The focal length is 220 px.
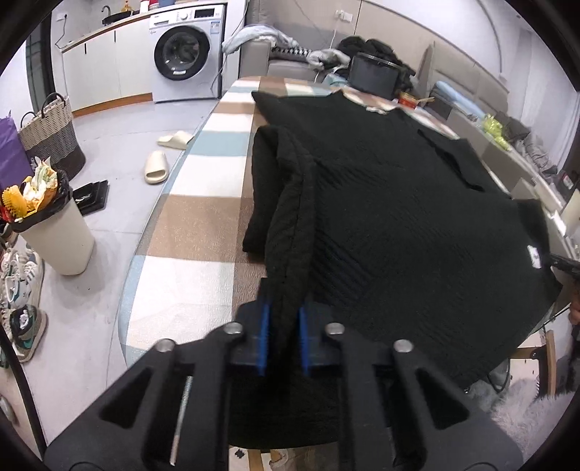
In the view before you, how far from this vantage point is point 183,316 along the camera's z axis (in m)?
0.126

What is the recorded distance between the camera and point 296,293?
4.07 inches

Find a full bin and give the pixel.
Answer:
(54, 236)

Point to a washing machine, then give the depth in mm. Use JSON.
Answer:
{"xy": [185, 54], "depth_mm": 1487}

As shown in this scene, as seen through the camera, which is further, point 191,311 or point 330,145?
point 330,145

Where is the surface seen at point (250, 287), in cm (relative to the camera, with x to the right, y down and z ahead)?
(-2.2, 3.8, 14.7)

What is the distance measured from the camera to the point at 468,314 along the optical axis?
5.41 inches

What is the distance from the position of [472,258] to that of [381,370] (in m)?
0.203

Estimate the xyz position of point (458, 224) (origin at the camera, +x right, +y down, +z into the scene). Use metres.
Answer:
(0.207, -0.009, 0.206)

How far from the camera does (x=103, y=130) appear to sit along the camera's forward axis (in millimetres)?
1425

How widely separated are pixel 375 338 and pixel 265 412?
0.265 feet

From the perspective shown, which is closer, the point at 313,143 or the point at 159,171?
the point at 313,143

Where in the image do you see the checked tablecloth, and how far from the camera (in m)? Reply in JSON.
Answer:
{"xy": [203, 225], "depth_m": 0.177}

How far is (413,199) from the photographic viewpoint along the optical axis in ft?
0.699

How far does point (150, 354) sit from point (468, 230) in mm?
307

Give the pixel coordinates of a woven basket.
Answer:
(51,134)

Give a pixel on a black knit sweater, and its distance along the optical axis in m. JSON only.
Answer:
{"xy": [399, 203], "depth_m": 0.203}

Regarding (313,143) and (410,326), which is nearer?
(410,326)

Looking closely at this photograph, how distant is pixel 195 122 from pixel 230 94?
1.341m

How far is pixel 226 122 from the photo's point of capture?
1.033 feet

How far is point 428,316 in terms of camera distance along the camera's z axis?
0.446 ft

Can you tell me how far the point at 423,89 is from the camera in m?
2.017
